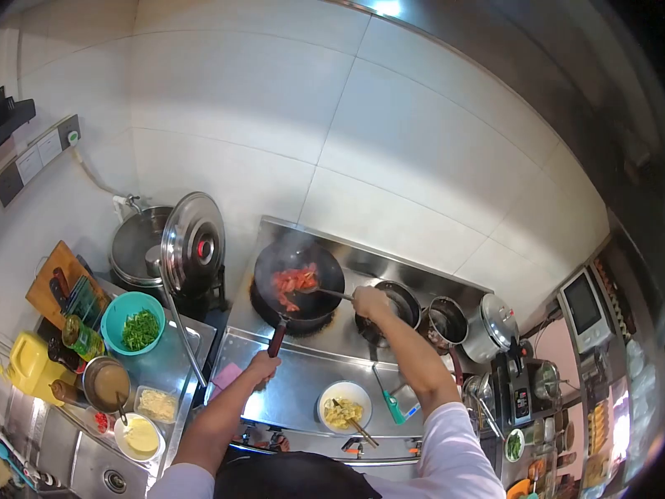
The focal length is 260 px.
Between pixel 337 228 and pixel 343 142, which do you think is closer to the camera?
pixel 343 142

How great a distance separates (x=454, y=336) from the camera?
39.89 inches

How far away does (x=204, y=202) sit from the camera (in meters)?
0.84

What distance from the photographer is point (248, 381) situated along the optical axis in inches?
19.42

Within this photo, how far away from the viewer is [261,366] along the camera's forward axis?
0.57 metres

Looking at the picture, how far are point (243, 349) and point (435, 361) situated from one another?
661mm

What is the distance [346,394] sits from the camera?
778 millimetres

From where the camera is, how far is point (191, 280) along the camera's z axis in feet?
2.57

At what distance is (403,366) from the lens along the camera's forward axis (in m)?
0.44

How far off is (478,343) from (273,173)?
1.21 m

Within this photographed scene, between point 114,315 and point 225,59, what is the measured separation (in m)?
0.90

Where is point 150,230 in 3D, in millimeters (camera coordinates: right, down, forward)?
(-757, -88, 870)

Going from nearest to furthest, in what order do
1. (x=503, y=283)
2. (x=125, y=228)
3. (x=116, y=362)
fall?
(x=116, y=362)
(x=125, y=228)
(x=503, y=283)

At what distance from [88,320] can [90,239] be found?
381mm

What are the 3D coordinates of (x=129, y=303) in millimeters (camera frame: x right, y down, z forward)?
(-687, 178, 650)

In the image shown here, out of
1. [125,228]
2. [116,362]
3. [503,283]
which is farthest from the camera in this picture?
[503,283]

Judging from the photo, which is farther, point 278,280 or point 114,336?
point 278,280

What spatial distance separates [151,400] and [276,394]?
42.7cm

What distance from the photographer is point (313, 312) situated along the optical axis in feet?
3.00

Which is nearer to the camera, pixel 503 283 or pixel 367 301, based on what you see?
pixel 367 301

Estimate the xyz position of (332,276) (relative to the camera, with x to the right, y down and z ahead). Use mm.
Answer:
(-2, 95, 903)

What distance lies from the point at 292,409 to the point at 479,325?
3.060 feet

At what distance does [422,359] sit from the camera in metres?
0.44
